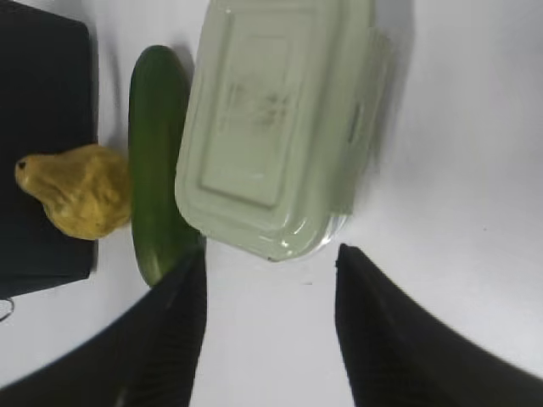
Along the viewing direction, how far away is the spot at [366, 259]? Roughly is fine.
11 centimeters
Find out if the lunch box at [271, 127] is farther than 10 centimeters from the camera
yes
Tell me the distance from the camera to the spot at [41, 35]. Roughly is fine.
34 centimeters
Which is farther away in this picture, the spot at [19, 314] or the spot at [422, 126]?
the spot at [19, 314]
